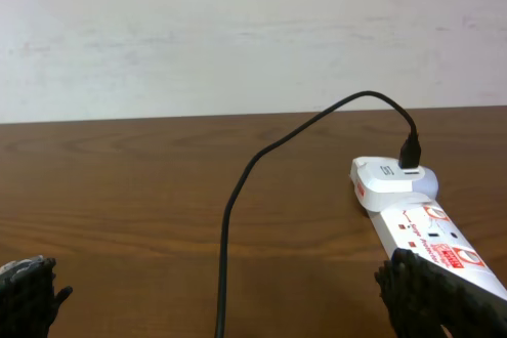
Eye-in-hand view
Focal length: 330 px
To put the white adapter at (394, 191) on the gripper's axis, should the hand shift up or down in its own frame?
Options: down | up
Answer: down
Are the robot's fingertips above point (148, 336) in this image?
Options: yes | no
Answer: yes
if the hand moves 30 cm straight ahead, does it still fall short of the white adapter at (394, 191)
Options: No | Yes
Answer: No
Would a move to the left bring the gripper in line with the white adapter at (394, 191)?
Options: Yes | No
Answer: No
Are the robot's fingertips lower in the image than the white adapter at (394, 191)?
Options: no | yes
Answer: yes
